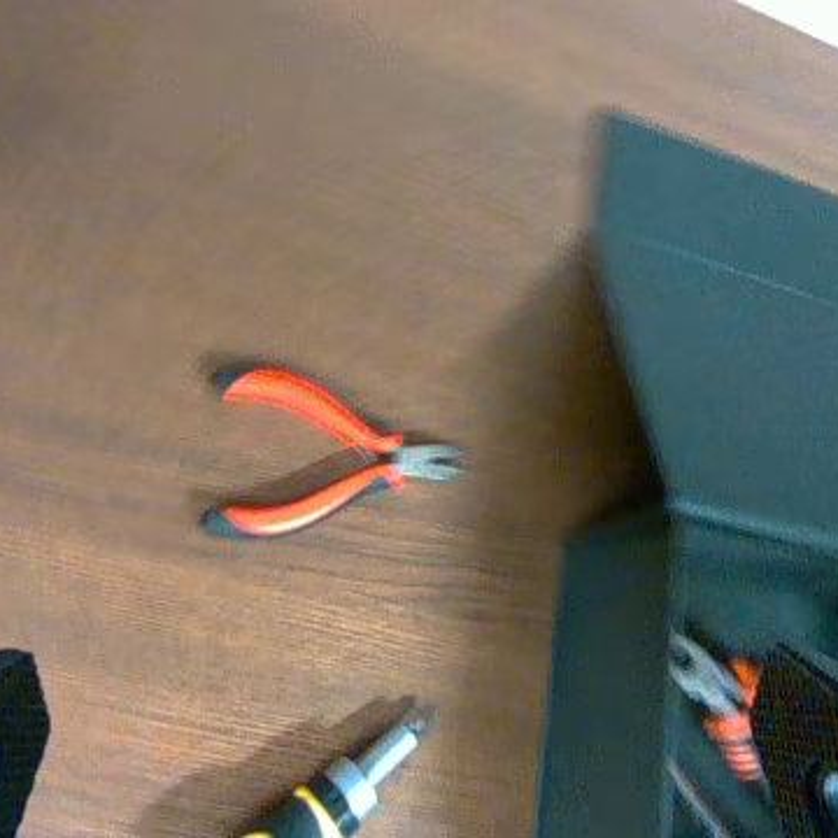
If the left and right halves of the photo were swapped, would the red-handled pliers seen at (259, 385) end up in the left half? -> no
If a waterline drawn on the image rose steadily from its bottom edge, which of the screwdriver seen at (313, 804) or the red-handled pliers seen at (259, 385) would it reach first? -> the screwdriver
